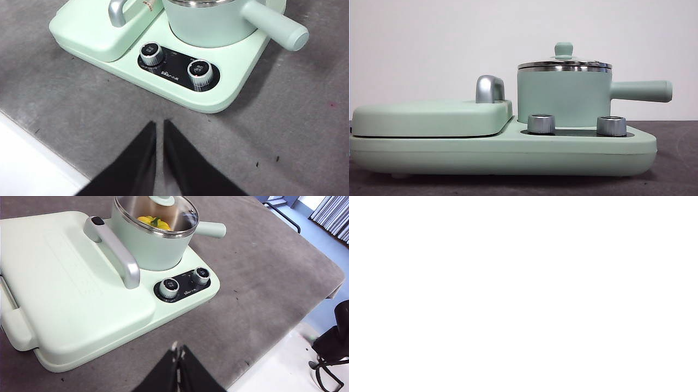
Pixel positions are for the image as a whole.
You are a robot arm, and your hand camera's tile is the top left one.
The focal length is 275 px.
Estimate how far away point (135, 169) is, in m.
0.081
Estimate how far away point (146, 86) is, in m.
0.411
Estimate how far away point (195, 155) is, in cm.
9.0
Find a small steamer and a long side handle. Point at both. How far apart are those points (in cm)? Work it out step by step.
Small steamer: at (218, 15), depth ≈ 35.9 cm
Long side handle: at (275, 28), depth ≈ 32.6 cm
Gap in the image plane ≈ 6.4 cm
Depth gap = 35.9 - 32.6 = 3.3 cm
Distance = √(gap in the image plane² + depth gap²) = √(6.4² + 3.3²) = 7.2 cm
